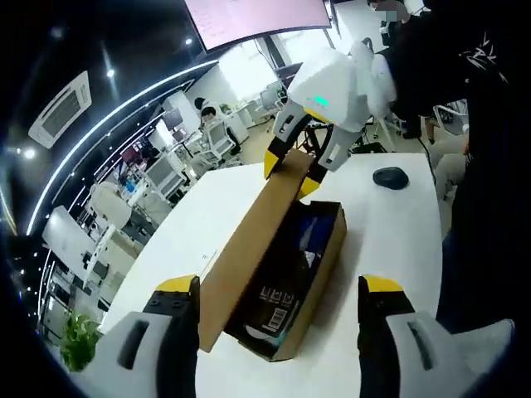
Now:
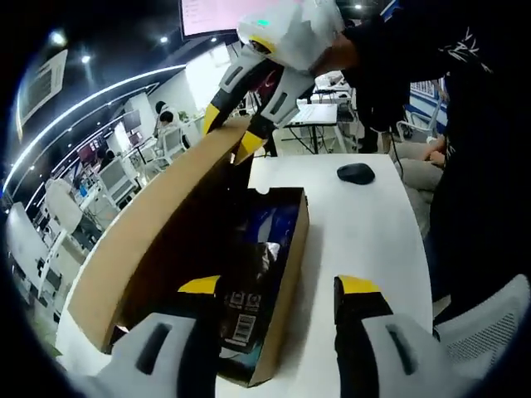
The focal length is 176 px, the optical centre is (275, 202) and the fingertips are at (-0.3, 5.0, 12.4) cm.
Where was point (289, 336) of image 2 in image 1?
[315, 326]
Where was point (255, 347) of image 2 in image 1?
[282, 333]
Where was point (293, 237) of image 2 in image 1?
[324, 249]
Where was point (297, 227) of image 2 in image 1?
[331, 239]
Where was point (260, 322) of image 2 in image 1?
[289, 316]
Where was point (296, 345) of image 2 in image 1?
[321, 336]
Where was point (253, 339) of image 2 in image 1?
[282, 327]
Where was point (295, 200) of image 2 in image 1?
[333, 213]
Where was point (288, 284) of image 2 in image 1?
[318, 285]
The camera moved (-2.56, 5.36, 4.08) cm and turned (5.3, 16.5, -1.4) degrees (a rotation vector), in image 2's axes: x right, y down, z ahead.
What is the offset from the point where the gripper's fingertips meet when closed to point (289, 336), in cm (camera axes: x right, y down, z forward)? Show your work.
In image 1: (315, 326)
Lens distortion: too large to triangulate
Estimated depth ≈ 18.8 cm
Right of the camera ≈ 1.9 cm
Down from the camera ≈ 18.4 cm
Offset = (right, down, depth) - fingertips = (1.9, 18.4, 18.8) - (-0.3, 5.0, 12.4) = (2.2, 13.4, 6.4) cm
Between the fingers? no
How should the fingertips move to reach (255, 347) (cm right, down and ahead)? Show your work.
In image 1: (282, 333)
Lens distortion: too large to triangulate
Estimated depth ≈ 13.3 cm
Right of the camera ≈ -2.1 cm
Down from the camera ≈ 15.0 cm
Offset = (right, down, depth) - fingertips = (-2.1, 15.0, 13.3) - (-0.3, 5.0, 12.4) = (-1.8, 10.0, 0.9) cm
Between the fingers? no
